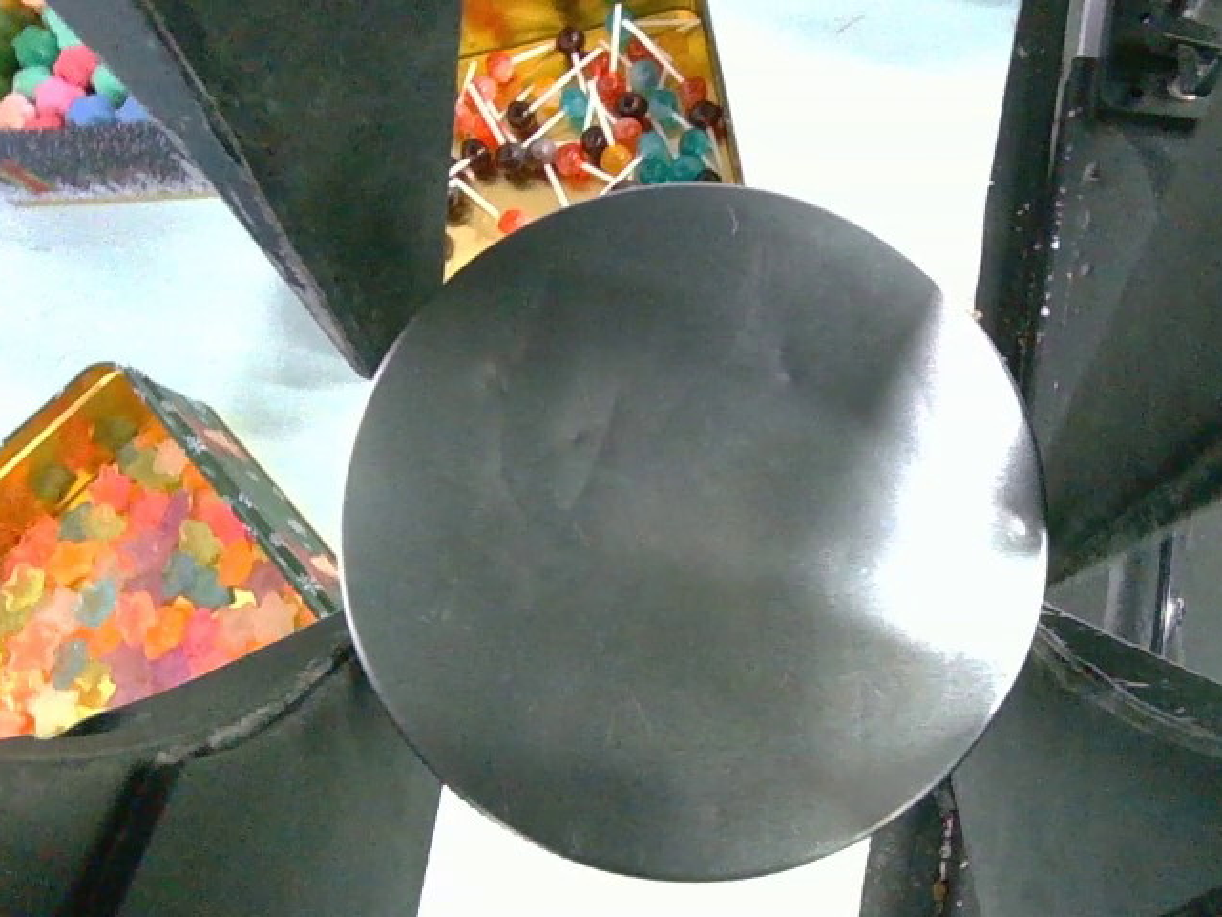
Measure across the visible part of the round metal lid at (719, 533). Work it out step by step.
True span ~ 8.0 cm
Opposite edges: (344, 533), (1043, 533)
Span in the image = 1043 - 344 = 699 px
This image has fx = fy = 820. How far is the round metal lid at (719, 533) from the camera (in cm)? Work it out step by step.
Distance from the camera = focal length * true span / span in the image = 820 * 8.0 / 699 = 9.4 cm
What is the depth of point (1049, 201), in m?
0.37
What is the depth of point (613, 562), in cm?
9.2
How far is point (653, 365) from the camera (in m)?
0.10
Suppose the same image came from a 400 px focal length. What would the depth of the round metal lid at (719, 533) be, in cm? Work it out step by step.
Distance from the camera = focal length * true span / span in the image = 400 * 8.0 / 699 = 4.6 cm
